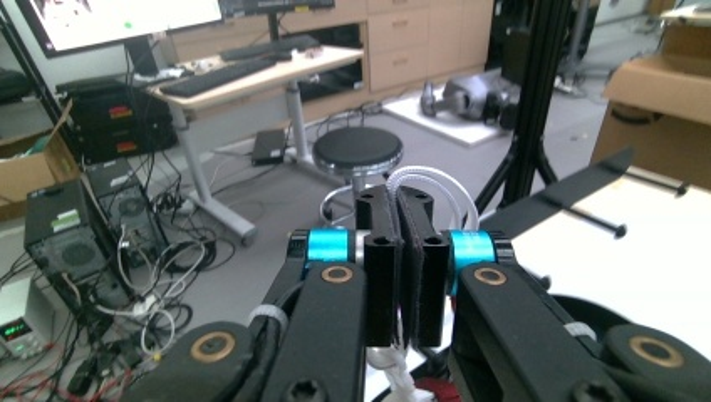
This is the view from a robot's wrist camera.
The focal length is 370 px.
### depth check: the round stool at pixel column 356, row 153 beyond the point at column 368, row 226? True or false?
True.

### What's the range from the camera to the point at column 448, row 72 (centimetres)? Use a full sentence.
The distance between the lens and the point at column 448, row 72 is 339.9 cm.

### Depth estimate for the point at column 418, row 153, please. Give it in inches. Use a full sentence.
The point at column 418, row 153 has a depth from the camera of 85.9 in.

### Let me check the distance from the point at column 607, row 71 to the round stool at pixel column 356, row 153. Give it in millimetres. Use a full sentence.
Measured in 3D, the distance from the point at column 607, row 71 to the round stool at pixel column 356, row 153 is 3319 mm.

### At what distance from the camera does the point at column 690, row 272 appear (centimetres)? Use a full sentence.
The point at column 690, row 272 sits 40.4 cm from the camera.

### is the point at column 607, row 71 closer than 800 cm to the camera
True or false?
True.

